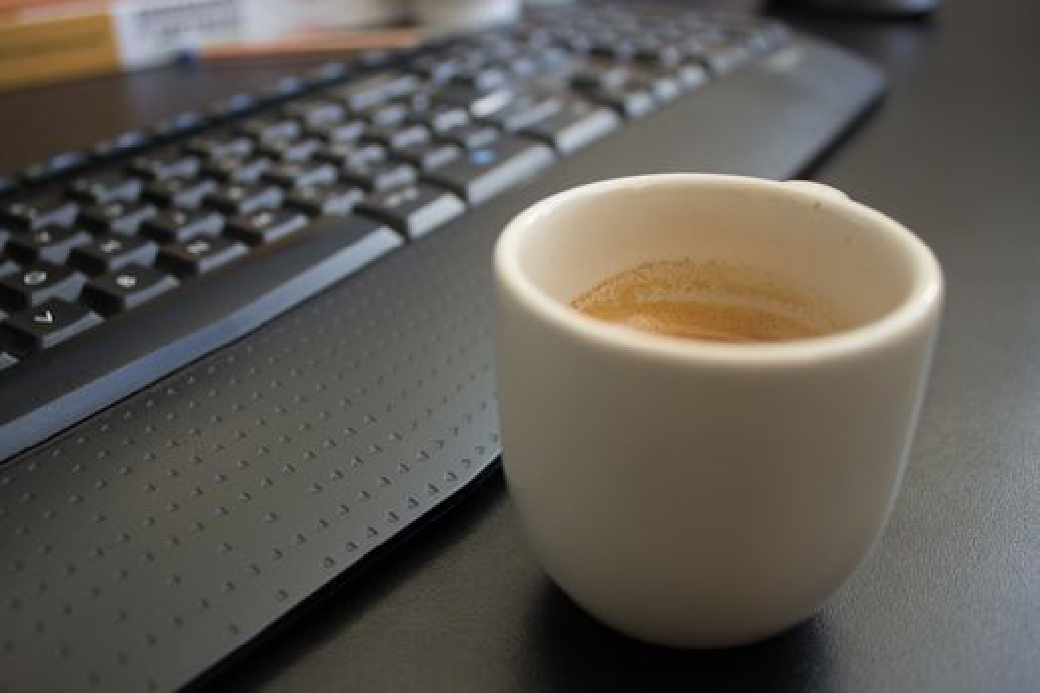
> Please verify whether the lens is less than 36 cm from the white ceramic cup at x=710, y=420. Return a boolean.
true
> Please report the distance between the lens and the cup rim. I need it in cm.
roughly 21.2 cm
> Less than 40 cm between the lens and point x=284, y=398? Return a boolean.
true
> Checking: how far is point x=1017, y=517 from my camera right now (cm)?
roughly 27.2 cm
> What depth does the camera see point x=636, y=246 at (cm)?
roughly 26.7 cm
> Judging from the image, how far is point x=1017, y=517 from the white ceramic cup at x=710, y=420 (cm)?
roughly 8.6 cm
